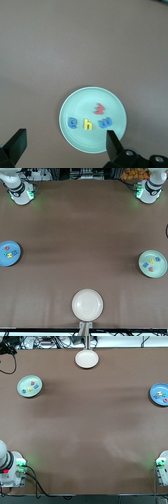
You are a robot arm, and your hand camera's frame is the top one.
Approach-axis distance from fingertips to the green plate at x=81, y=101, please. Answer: About 267 millimetres
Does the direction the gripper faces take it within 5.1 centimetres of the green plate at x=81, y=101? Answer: Yes
